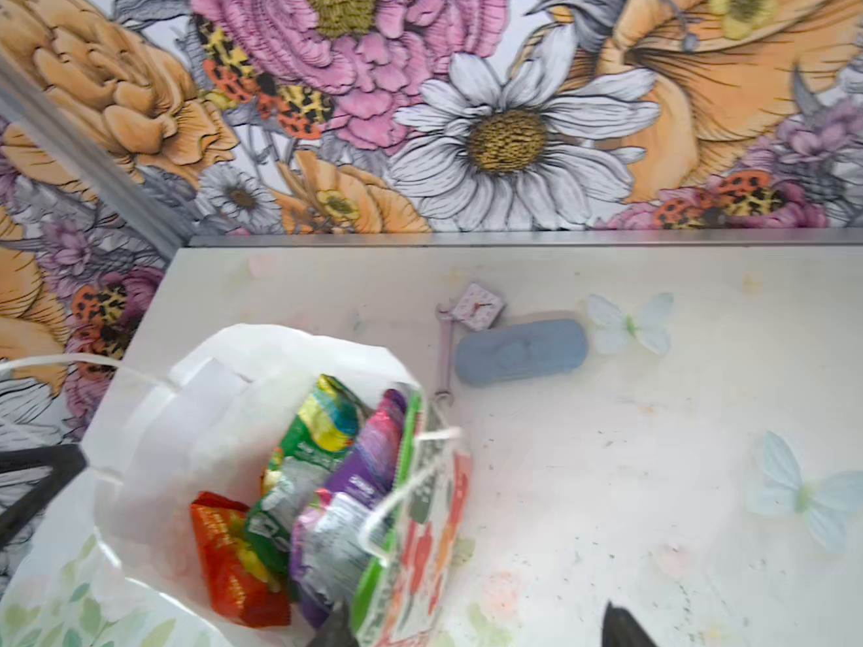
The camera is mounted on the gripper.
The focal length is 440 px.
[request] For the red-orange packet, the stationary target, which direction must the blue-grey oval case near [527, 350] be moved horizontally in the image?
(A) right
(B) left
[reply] (B) left
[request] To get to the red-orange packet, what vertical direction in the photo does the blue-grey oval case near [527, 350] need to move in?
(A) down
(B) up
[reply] (A) down
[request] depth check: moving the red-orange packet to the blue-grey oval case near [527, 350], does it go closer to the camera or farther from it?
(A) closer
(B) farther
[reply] (B) farther
